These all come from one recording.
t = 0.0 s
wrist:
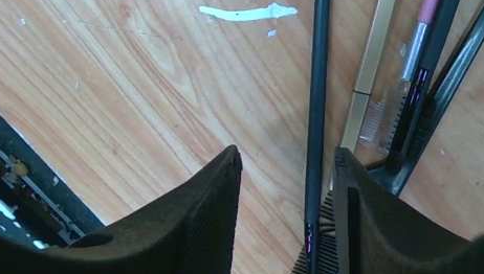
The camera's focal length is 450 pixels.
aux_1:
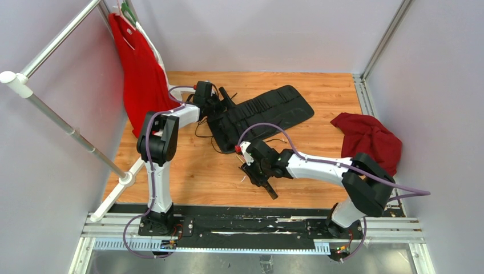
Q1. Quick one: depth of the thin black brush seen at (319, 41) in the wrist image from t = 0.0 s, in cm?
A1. 15.0 cm.

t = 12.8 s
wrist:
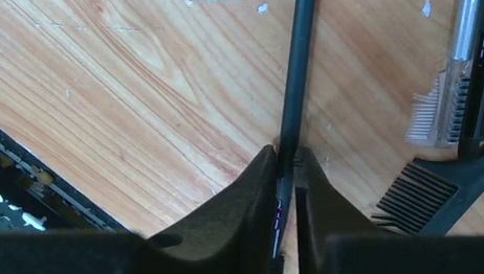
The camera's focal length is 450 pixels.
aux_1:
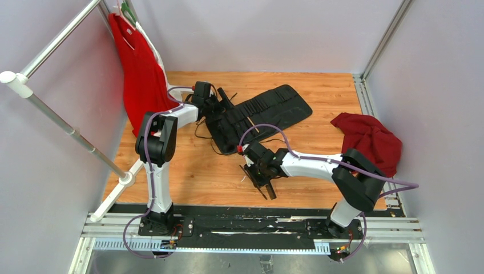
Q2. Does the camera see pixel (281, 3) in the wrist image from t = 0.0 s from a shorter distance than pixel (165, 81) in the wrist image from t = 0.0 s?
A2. Yes.

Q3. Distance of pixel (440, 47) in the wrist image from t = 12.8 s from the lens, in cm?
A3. 11.8 cm.

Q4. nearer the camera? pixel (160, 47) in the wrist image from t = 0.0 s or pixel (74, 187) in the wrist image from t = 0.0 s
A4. Pixel (160, 47) in the wrist image from t = 0.0 s.

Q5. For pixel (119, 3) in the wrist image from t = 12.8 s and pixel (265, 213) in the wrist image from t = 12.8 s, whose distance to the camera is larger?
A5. Pixel (119, 3) in the wrist image from t = 12.8 s.

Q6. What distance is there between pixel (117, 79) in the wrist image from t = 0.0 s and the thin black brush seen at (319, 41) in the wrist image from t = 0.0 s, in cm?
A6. 7.9 cm.

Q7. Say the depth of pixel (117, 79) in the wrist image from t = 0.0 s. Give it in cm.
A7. 17.8 cm.

